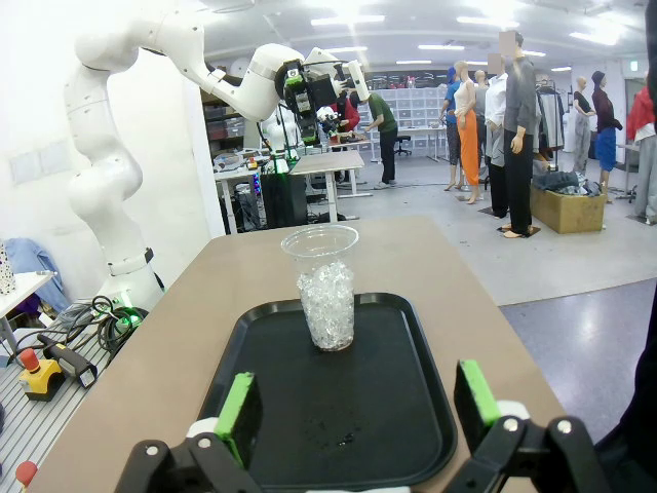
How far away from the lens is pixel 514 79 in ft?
8.305

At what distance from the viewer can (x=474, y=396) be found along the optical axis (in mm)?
110

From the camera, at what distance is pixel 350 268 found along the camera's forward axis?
1.449ft

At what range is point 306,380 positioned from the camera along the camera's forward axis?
1.350 feet

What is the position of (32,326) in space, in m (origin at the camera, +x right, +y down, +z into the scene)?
(-1.967, 0.459, 1.973)

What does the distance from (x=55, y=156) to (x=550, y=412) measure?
2.498 meters

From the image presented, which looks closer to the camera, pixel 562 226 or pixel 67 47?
pixel 67 47

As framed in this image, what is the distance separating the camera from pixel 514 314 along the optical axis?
203.6 cm

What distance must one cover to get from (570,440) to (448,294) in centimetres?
49.1

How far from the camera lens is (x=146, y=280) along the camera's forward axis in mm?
853

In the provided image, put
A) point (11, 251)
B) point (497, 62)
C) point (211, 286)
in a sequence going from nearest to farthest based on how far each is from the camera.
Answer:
point (211, 286), point (11, 251), point (497, 62)

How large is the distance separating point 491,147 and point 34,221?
411.1 centimetres

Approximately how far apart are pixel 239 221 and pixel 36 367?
3286mm

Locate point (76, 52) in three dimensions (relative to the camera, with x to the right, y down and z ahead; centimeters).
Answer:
(-50.9, -42.6, 57.1)

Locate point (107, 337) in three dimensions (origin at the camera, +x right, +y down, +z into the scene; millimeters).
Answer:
(-486, 178, 739)

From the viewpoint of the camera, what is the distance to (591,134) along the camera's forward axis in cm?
411.9

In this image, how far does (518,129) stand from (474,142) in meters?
1.464

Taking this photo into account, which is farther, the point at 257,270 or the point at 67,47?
the point at 67,47

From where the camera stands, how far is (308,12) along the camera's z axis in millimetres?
4384

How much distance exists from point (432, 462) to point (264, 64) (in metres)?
0.738

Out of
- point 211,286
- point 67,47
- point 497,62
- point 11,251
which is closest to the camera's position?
point 211,286

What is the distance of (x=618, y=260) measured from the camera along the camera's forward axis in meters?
2.376
